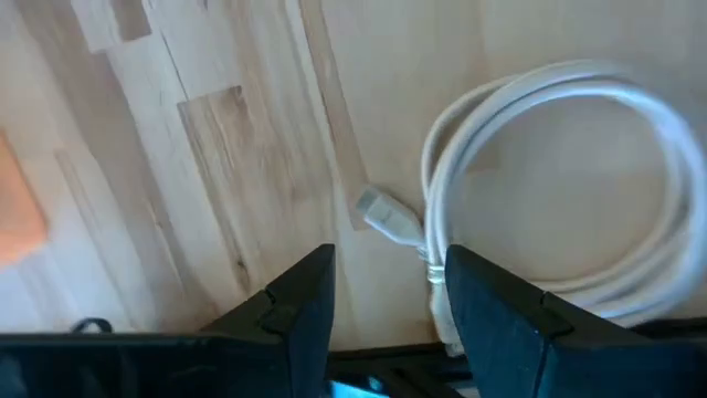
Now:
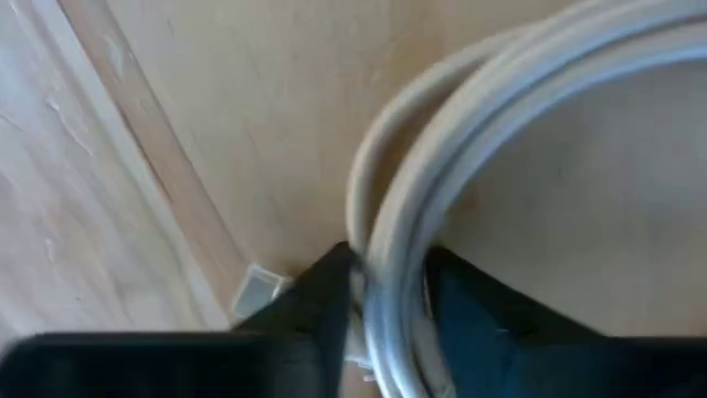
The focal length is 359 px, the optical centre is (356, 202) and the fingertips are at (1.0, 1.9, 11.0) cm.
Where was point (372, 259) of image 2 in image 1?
[433, 187]
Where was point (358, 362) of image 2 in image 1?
[418, 246]
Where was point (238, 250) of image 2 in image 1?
[365, 177]
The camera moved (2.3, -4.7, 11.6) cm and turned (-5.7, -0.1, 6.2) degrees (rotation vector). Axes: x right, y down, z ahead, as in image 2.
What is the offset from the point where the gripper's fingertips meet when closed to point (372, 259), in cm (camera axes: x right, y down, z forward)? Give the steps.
In image 1: (433, 187)
Lens distortion: small
With the camera's turn undone = (433, 187) rotated by (5.7, 0.1, -6.2) degrees = (430, 143)
Disparity in y = 143 − 259 = -116 px
Pixels from centre = 143 − 202 = -59 px
Depth = (focal length × move down − pixels from centre × move ahead) ÷ disparity = (359 × (-4.7) − (-59) × 11.6) ÷ (-116) = (-1687.3 − (-684.4)) ÷ (-116) = -1002.9 ÷ (-116) = 8.6 cm
Right of the camera = (x − centre x) × depth ÷ focal length = (372 − 356) × 8.6 ÷ 359 = 0.4 cm
Down from the camera = (y − centre y) × depth ÷ focal length = (259 − 202) × 8.6 ÷ 359 = 1.4 cm
From the fingertips = (right, down, depth) − fingertips = (0.4, 1.4, 8.6) − (1.0, 1.9, 11.0) = (-0.6, -0.5, -2.4) cm
Would the fingertips close on that exact spot? maybe
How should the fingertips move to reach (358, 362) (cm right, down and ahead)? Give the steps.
In image 1: (418, 246)
Lens distortion: small
With the camera's turn undone = (418, 246) rotated by (5.7, 0.1, -6.2) degrees = (421, 203)
Disparity in y = 203 − 362 = -159 px
Pixels from centre = 203 − 202 = 1 px
Depth = (focal length × move down − pixels from centre × move ahead) ÷ disparity = (359 × (-4.7) − 1 × 11.6) ÷ (-159) = (-1687.3 − 11.6) ÷ (-159) = -1698.9 ÷ (-159) = 10.7 cm
Right of the camera = (x − centre x) × depth ÷ focal length = (358 − 356) × 10.7 ÷ 359 = 0.1 cm
Down from the camera = (y − centre y) × depth ÷ focal length = (362 − 202) × 10.7 ÷ 359 = 4.8 cm
From the fingertips = (right, down, depth) − fingertips = (0.1, 4.8, 10.7) − (1.0, 1.9, 11.0) = (-0.9, 2.9, -0.3) cm
Would the fingertips close on that exact spot? no
